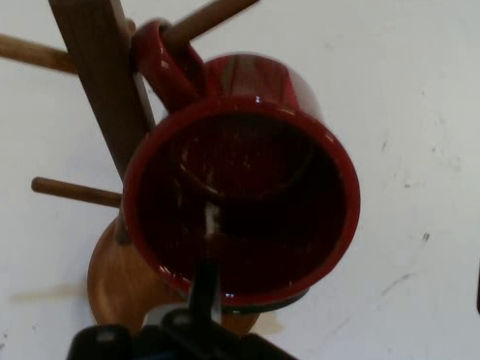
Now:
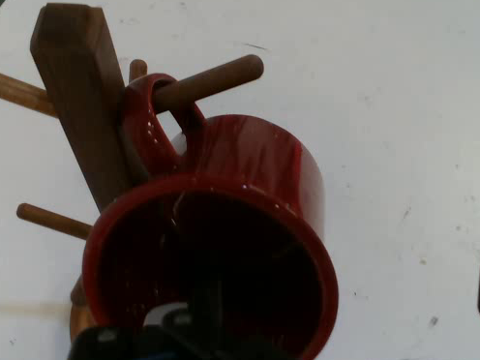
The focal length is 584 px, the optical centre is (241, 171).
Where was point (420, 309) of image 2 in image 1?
[412, 227]
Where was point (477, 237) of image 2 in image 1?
[452, 156]
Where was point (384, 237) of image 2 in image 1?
[368, 170]
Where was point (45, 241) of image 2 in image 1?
[47, 228]
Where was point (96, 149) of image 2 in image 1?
[113, 98]
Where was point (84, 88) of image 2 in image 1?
[100, 35]
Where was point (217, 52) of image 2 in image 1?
hidden
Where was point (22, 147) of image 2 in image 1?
[4, 144]
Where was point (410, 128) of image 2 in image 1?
[374, 67]
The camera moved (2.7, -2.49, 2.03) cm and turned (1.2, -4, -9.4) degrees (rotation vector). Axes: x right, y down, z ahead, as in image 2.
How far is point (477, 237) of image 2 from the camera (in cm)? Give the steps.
Same point in image 1: (452, 156)
Lens distortion: small
Corrected for the turn = (452, 156) rotated by (-1.2, 4, 9.4) degrees = (498, 207)
Shift in y = 207 − 237 = -30 px
Pixels from centre = 207 − 171 = 36 px
Depth = (focal length × move down − pixels from centre × move ahead) ÷ shift = (584 × (-2.49) − 36 × 2.03) ÷ (-30) = (-1454.16 − 73.08) ÷ (-30) = -1527.24 ÷ (-30) = 50.9 cm
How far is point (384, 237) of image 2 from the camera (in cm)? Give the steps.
Same point in image 1: (368, 170)
Lens distortion: small
Corrected for the turn = (368, 170) rotated by (-1.2, 4, 9.4) degrees = (409, 207)
Shift in y = 207 − 237 = -30 px
Pixels from centre = 207 − 171 = 36 px
Depth = (focal length × move down − pixels from centre × move ahead) ÷ shift = (584 × (-2.49) − 36 × 2.03) ÷ (-30) = (-1454.16 − 73.08) ÷ (-30) = -1527.24 ÷ (-30) = 50.9 cm
